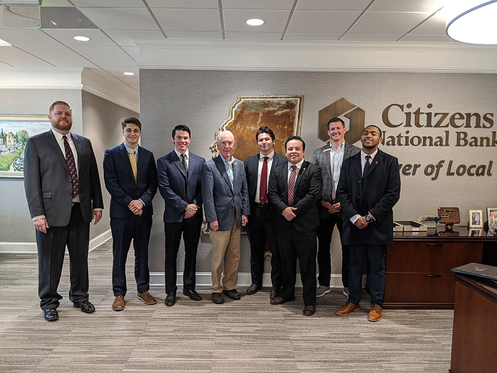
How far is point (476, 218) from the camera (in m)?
3.889
